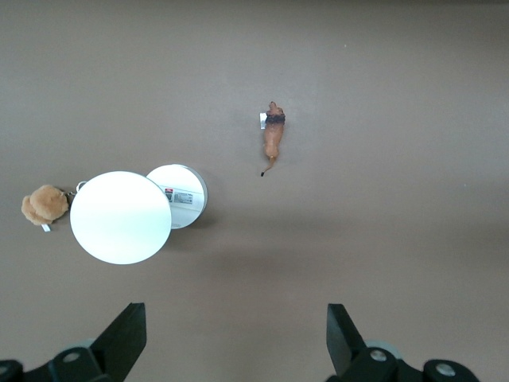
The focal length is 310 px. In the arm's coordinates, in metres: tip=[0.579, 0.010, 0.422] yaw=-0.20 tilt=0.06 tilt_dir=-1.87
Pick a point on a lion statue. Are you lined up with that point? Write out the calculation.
Lion statue: at (274, 138)
Going straight down, the gripper lands at: (253, 193)
Offset right in the picture: about 0.040 m
Offset up in the picture: about 0.102 m
Picture right, in the arm's axes = (cos(yaw), sin(yaw)) = (cos(-0.20), sin(-0.20)) = (0.980, -0.199)
Picture up, in the arm's axes = (-sin(yaw), cos(yaw)) = (0.199, 0.980)
Move = offset right * picture right + offset up * picture up = 0.040 * (0.980, -0.199) + 0.102 * (0.199, 0.980) = (0.059, 0.092) m
Goal = tip + move = (0.579, 0.010) + (0.059, 0.092) = (0.638, 0.102) m
Length of the move = sqrt(0.059^2 + 0.092^2) = 0.109 m
Lined up (within 0.02 m)? 0.109 >= 0.02, so no
